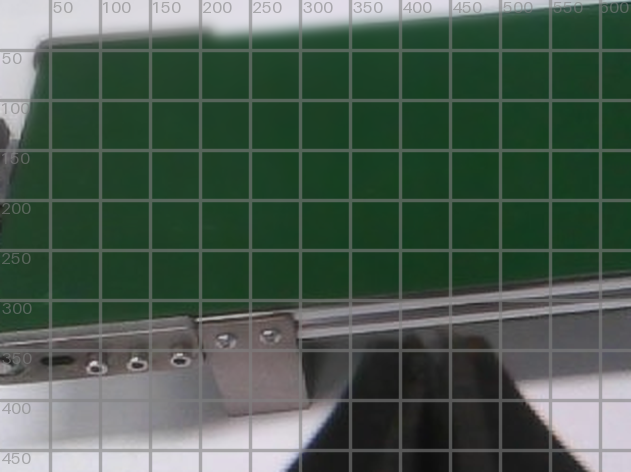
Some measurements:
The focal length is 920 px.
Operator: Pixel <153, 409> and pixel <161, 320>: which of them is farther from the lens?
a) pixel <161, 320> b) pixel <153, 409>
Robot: b
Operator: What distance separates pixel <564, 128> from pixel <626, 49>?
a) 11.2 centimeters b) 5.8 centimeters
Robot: b
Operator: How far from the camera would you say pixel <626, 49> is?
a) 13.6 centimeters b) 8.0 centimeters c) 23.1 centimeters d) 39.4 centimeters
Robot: d
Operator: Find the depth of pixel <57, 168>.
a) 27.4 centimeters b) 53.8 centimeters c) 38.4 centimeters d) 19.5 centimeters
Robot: c
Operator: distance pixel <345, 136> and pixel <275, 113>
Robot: 3.3 centimeters
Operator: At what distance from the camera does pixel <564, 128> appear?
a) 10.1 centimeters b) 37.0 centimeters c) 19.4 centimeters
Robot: b
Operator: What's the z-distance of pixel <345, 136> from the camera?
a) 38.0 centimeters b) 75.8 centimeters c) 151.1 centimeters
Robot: a
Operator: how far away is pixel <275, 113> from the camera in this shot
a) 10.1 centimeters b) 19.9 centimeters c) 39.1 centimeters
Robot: c
